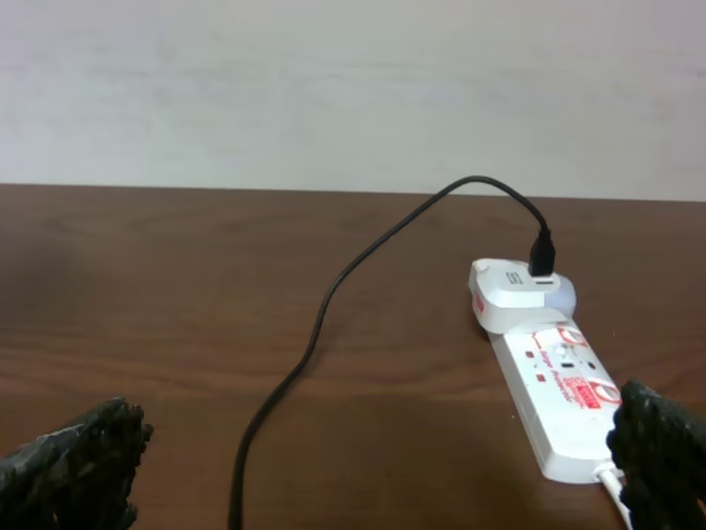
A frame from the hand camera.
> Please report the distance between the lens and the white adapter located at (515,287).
34 cm
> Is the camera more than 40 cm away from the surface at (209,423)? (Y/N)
N
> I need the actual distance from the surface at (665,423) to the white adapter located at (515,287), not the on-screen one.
27 cm
